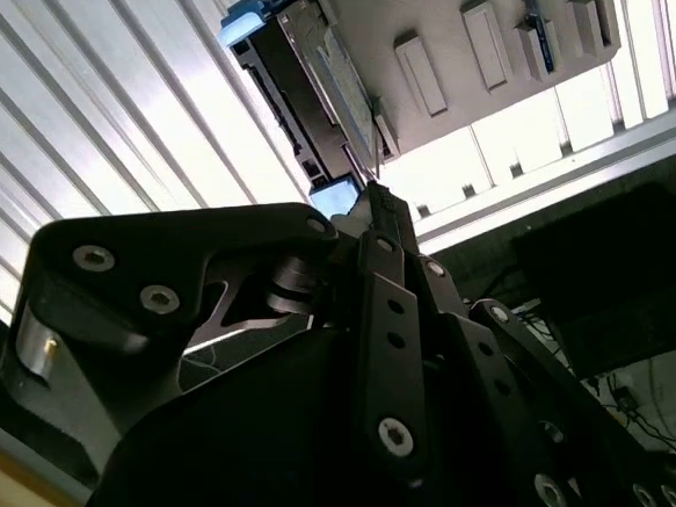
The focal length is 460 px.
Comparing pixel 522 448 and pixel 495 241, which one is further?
pixel 495 241

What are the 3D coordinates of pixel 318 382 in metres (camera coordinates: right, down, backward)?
(-0.003, 0.021, -0.077)

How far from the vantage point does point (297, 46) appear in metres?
0.172

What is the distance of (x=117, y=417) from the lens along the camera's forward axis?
0.222 feet

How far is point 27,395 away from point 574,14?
342 mm

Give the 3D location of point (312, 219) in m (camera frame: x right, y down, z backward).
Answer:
(-0.006, -0.009, -0.117)

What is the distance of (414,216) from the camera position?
38.4 cm

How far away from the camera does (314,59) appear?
0.191m

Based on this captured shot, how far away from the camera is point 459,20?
0.293 metres

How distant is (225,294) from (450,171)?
0.294 metres

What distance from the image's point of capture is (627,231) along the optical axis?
114.7 centimetres

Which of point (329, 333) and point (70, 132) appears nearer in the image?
point (329, 333)

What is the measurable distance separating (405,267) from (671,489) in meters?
0.073

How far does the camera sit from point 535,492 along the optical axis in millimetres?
65

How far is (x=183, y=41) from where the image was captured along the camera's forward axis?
1.031 feet

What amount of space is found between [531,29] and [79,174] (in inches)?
13.75

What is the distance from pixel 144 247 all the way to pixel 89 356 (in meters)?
0.020

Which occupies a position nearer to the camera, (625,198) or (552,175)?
(552,175)

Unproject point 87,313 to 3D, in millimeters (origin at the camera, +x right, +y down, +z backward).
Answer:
(-38, 9, -70)

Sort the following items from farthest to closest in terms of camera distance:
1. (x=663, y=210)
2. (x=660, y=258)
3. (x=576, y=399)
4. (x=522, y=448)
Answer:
(x=663, y=210) → (x=660, y=258) → (x=576, y=399) → (x=522, y=448)

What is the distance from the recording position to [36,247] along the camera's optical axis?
0.239 feet

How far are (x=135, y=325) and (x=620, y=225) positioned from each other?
1.346m

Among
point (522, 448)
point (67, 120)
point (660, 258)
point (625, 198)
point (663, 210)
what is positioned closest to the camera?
point (522, 448)
